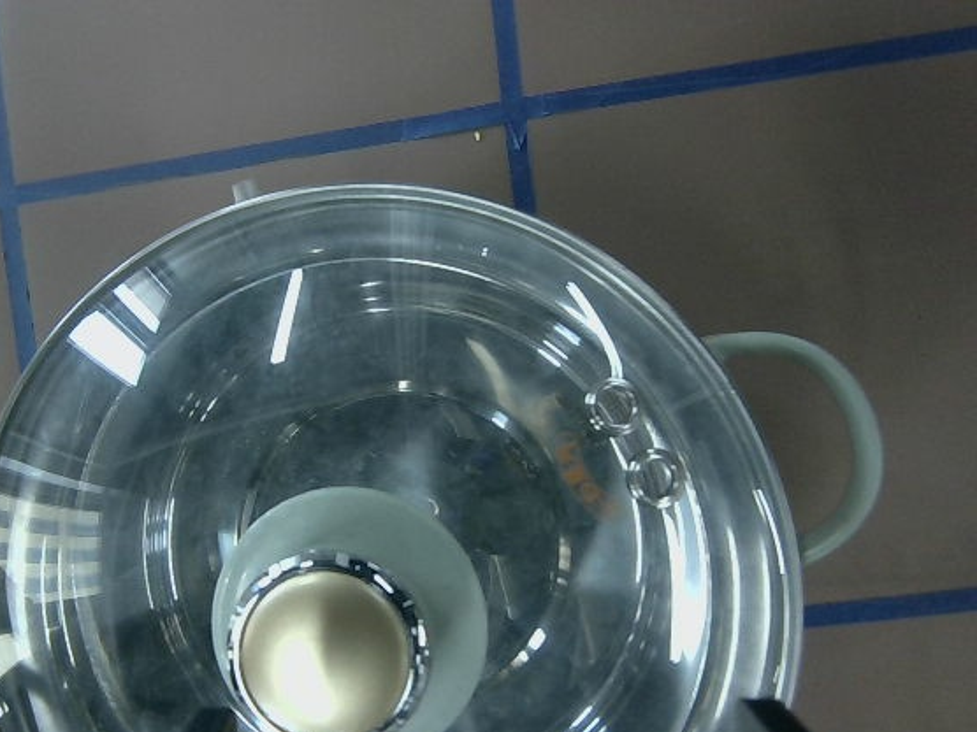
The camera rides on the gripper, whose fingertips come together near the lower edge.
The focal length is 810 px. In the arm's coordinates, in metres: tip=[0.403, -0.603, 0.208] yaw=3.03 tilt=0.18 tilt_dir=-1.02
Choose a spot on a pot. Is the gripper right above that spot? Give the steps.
Pot: pixel (471, 606)
Going straight down, the gripper lands at: (488, 663)
Offset right in the image ≈ -0.005 m
Offset up in the image ≈ 0.015 m
Image right, in the arm's axes = (cos(yaw), sin(yaw)) = (cos(3.03), sin(3.03)) = (-0.994, 0.111)
Image up, in the arm's axes = (-sin(yaw), cos(yaw)) = (-0.111, -0.994)
Move = offset right × image right + offset up × image up = -0.005 × (-0.994, 0.111) + 0.015 × (-0.111, -0.994) = (0.003, -0.015) m
New position = tip + move = (0.403, -0.603) + (0.003, -0.015) = (0.406, -0.618) m
Length of the move = √(0.003² + (-0.015)²) = 0.015 m
Lined up (within 0.02 m)? 0.015 < 0.02, so yes
